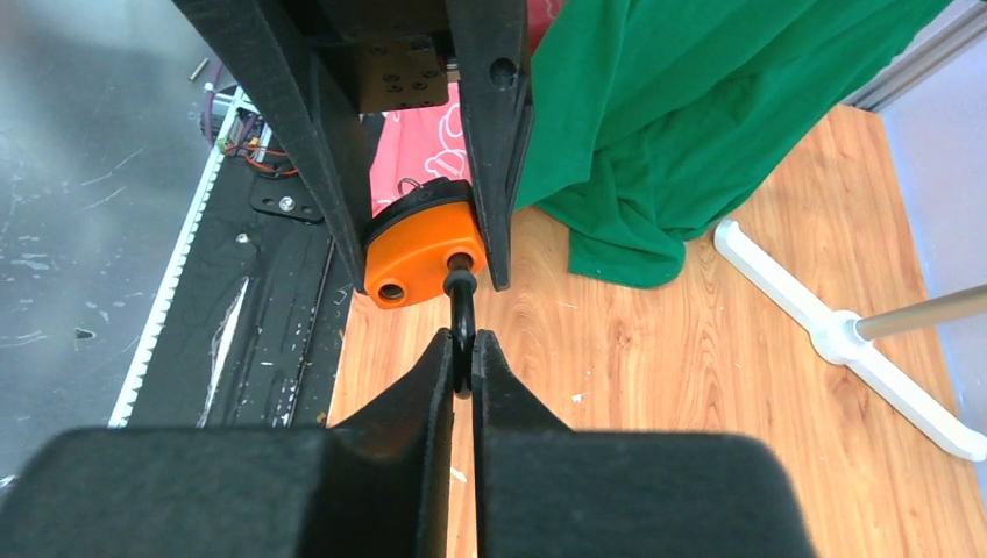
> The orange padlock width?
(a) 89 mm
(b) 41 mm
(b)
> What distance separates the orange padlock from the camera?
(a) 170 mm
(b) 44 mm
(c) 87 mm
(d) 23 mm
(a)
